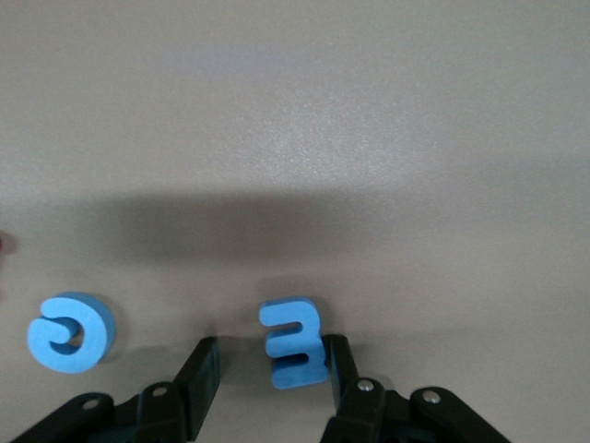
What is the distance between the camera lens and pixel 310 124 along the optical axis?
0.143 metres

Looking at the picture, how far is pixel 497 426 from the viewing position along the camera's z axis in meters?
0.159

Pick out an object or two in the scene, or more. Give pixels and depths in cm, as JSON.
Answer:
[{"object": "blue letter", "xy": [293, 342], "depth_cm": 14.4}]

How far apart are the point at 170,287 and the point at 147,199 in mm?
37

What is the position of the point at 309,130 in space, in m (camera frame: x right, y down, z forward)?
(0.005, -0.037, 0.144)

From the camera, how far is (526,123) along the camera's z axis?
146 millimetres

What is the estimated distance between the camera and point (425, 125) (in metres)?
0.145

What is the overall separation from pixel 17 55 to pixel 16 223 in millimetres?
66

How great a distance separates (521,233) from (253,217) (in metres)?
0.113

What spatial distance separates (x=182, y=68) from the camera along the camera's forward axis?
14.0cm

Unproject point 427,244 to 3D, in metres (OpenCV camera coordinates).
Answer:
(0.055, 0.009, 0.150)

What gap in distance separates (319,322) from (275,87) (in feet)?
0.314

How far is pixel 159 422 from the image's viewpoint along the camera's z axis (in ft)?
0.303

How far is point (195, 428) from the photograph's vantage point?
0.122 m

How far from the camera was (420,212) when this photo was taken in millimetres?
148
